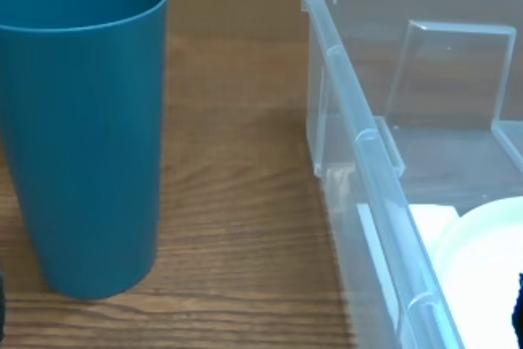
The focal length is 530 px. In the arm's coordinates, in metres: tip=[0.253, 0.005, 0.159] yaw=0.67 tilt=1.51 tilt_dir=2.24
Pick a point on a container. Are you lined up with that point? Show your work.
Container: pixel (504, 87)
Where the gripper would land, going straight down: below the image
Error right in the image ≈ 0.220 m
Error up in the image ≈ 0.340 m
Image right, in the arm's axes = (cos(yaw), sin(yaw)) = (cos(0.67), sin(0.67)) = (0.784, 0.621)
Image up, in the arm's axes = (-sin(yaw), cos(yaw)) = (-0.621, 0.784)
Move = error right × image right + error up × image up = 0.220 × (0.784, 0.621) + 0.340 × (-0.621, 0.784) = (-0.039, 0.403) m
Goal = tip + move = (0.253, 0.005) + (-0.039, 0.403) = (0.214, 0.408) m
Distance to move = √((-0.039)² + 0.403²) = 0.405 m
Lined up (within 0.02 m)? 0.405 ≥ 0.02, so no
